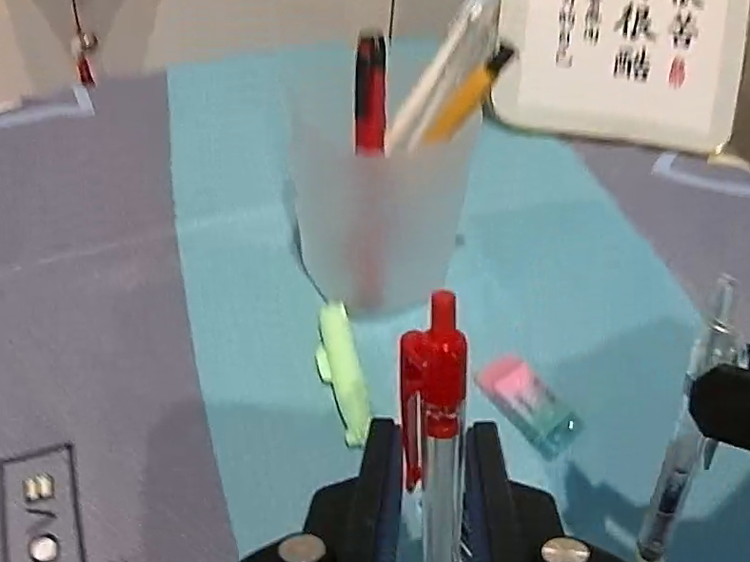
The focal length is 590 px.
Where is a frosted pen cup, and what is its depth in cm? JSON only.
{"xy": [376, 222], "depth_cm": 22.3}
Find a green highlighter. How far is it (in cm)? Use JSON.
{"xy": [339, 363], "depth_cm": 23.9}
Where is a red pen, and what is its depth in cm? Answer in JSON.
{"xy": [434, 359], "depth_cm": 12.0}
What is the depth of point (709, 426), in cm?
12.7
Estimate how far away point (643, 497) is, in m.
0.224
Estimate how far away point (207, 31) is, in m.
0.576
